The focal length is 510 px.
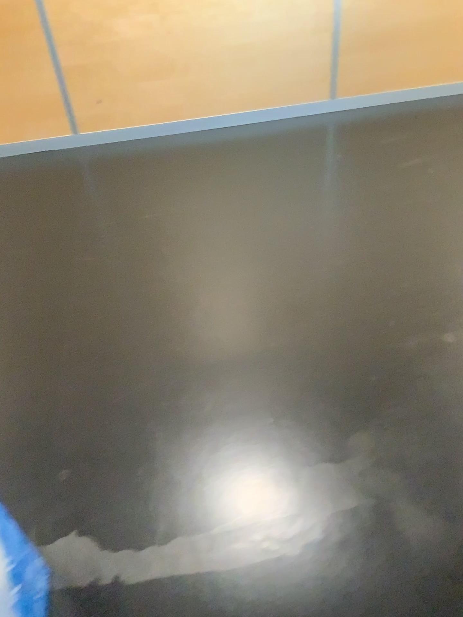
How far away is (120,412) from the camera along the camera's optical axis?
164 centimetres

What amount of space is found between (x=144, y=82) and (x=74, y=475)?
7.88ft

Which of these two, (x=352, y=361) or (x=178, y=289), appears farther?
(x=178, y=289)

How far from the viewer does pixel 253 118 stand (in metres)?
3.27

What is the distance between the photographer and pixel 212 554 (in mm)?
1286

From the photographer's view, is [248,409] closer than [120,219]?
Yes

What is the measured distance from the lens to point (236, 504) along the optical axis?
54.6 inches

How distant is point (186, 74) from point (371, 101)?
1212 mm

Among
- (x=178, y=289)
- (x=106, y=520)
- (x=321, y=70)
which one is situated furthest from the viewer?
(x=321, y=70)

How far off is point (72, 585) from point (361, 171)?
2306mm

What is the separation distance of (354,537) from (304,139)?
2.41 m

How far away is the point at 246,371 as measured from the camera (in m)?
1.73

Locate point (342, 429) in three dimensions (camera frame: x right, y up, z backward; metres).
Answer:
(0.34, -0.38, -1.54)

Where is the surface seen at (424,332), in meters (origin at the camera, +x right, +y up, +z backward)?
(0.69, -0.11, -1.81)

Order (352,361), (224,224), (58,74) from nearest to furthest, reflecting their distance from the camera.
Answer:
(352,361), (224,224), (58,74)

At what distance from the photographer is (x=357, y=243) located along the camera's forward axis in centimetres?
224

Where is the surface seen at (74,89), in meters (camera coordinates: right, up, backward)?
(-0.92, 1.26, -3.02)

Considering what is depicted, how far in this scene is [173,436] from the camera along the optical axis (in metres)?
1.56

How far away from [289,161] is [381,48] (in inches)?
39.8

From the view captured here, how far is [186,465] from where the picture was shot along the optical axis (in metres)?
1.48

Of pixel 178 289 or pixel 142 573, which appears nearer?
pixel 142 573

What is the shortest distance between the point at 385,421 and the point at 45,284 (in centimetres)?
147

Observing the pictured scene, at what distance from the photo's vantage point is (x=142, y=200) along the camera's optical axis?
2.67m
